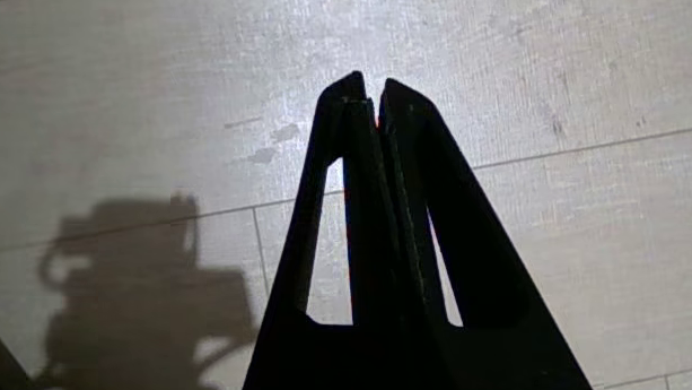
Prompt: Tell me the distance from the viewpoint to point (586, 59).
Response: Close to 61.0 cm.

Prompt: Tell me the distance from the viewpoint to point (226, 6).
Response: Close to 57.4 cm.

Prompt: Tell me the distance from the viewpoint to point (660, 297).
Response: Close to 62.4 cm.

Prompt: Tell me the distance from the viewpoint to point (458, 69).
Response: Close to 59.8 cm.

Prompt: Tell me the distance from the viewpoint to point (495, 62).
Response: Close to 60.1 cm.

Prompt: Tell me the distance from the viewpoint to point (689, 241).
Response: Close to 62.6 cm.

